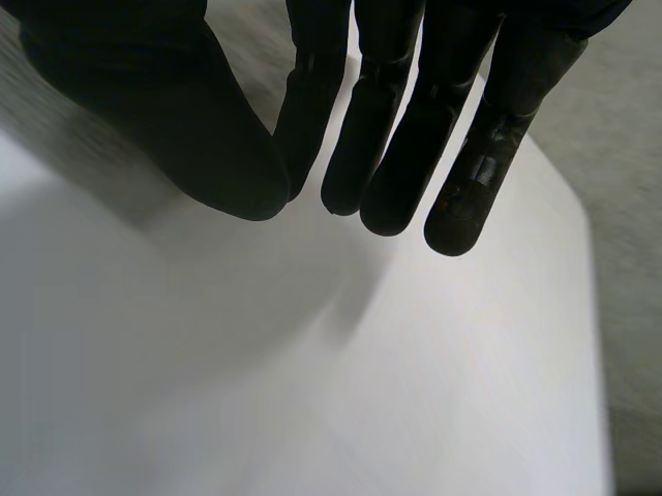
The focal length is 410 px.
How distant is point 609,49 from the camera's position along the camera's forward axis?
18.88 inches

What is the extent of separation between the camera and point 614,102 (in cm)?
50.1

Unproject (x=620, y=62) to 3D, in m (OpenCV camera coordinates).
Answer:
(0.349, -0.218, 0.481)

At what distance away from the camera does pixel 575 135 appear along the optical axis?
537 millimetres

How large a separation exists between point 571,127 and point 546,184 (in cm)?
10.0

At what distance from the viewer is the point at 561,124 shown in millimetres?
539

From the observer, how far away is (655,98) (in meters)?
0.483

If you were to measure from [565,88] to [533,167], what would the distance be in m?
0.120

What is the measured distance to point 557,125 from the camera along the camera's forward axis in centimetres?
54.1

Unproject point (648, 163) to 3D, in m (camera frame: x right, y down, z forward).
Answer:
(0.411, -0.104, 0.517)

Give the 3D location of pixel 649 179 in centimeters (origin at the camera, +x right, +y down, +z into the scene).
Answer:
(41.8, -8.5, 52.4)

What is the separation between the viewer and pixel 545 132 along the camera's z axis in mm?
552

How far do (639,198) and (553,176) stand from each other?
0.126m

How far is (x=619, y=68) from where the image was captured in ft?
1.589

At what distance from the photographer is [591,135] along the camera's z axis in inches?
20.85
